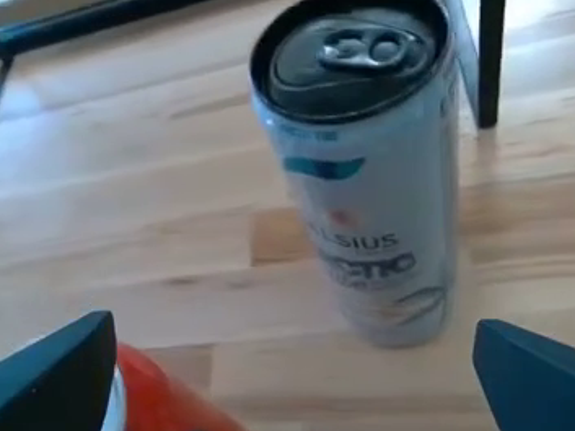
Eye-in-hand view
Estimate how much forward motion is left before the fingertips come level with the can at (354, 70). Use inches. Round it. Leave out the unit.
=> 2
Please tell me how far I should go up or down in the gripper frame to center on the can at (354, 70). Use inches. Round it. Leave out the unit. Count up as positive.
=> 2
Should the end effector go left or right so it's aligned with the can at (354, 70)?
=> right
